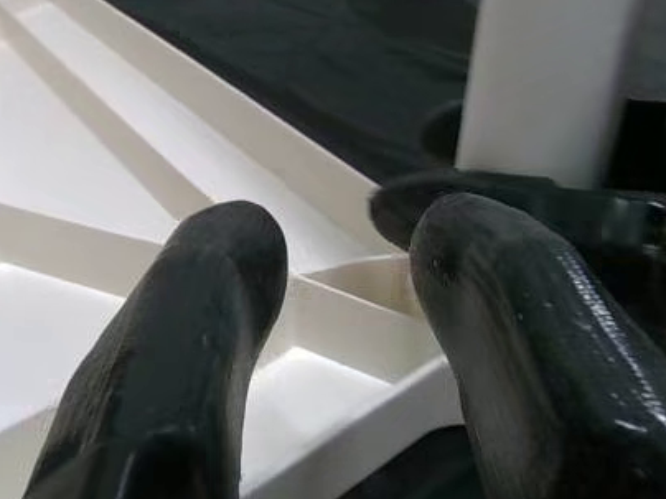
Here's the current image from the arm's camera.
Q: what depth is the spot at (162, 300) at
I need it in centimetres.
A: Depth: 6.8 cm.
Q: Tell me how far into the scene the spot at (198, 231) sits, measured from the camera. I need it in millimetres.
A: 84 mm, roughly.
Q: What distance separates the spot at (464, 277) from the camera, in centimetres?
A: About 7.8 cm from the camera.
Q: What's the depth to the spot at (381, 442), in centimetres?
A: The spot at (381, 442) sits about 15.6 cm away.
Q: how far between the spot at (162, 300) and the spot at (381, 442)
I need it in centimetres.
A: Close to 10.0 cm.
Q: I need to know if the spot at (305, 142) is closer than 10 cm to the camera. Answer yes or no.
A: no
